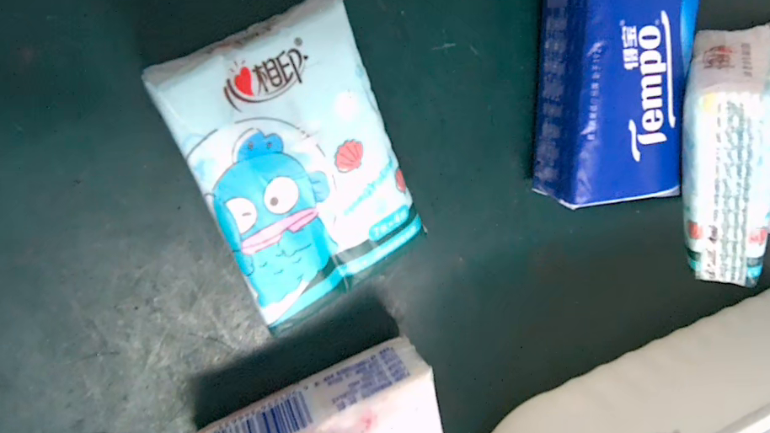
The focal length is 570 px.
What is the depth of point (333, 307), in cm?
18.9
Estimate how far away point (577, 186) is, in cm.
18.6
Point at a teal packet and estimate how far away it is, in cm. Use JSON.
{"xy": [269, 108], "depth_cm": 13.7}
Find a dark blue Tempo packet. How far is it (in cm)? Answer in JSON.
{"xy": [617, 16], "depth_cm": 17.5}
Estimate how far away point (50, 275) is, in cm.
15.2
